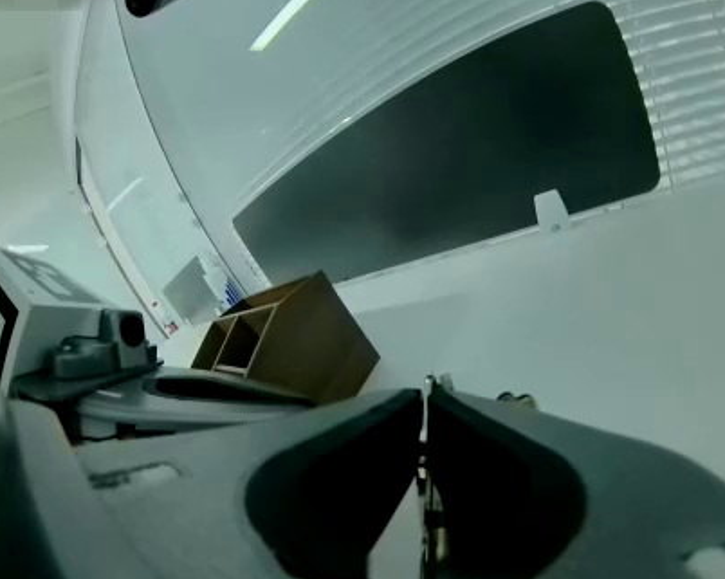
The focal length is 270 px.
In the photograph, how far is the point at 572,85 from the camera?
0.202m

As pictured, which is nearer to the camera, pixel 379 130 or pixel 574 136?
pixel 574 136

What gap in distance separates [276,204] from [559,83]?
542 mm

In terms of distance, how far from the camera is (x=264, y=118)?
17.80 inches

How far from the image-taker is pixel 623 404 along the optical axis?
0.125 metres

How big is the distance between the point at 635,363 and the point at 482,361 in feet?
0.425

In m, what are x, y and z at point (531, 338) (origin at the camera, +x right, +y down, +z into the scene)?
(0.150, 0.049, 0.214)

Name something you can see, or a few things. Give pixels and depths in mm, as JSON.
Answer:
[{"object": "dark panel", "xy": [462, 143], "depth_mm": 313}]

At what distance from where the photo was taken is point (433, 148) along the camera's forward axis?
337 millimetres

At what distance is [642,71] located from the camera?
14.7 centimetres

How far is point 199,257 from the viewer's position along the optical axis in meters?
0.883

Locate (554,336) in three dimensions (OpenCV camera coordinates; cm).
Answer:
(16.4, 4.7, 19.8)

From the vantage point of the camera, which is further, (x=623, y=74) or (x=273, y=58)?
(x=273, y=58)

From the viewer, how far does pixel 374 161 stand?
0.393 meters

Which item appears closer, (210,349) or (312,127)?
(210,349)

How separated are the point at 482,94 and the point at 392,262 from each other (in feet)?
1.031

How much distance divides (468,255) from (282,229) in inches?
15.65

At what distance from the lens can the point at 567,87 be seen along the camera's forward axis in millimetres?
207
